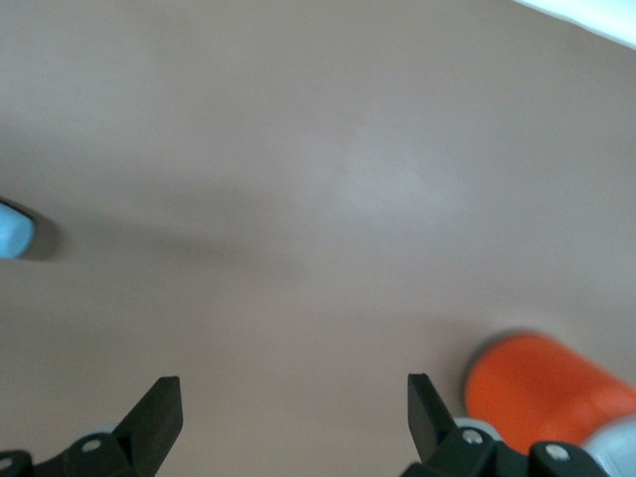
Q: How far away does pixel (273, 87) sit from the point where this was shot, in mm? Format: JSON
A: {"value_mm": 482}
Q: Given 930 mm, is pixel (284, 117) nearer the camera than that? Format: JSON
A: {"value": true}
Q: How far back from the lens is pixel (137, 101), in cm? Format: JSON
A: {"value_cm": 47.1}
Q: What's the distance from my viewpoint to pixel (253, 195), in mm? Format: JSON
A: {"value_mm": 503}
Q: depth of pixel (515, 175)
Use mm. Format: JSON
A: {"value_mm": 527}
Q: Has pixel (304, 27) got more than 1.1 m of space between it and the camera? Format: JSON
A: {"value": false}
